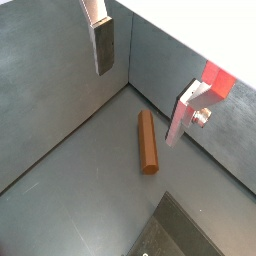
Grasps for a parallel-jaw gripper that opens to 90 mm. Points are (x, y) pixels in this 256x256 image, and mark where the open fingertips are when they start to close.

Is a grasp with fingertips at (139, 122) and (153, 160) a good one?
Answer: No

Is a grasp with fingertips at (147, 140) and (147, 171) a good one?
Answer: No

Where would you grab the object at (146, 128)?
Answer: [[134, 143], [159, 143]]

